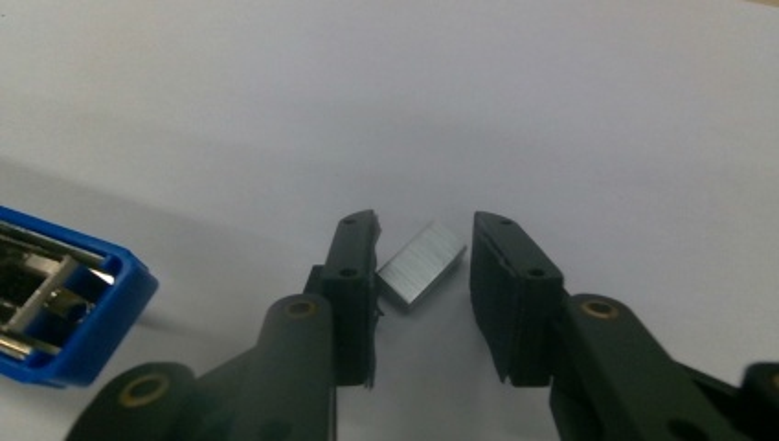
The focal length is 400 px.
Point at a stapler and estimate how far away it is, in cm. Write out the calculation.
Position in the image: (65, 322)
Edges: (32, 383), (83, 234)
Apparent span = sqrt((83 - 32)^2 + (383 - 234)^2) = 157 px
Actual span: about 2.6 cm
Depth = focal length * actual span / apparent span = 400 * 2.6 / 157 = 6.6 cm
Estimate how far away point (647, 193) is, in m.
0.131
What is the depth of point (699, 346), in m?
0.106
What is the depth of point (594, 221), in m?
0.125
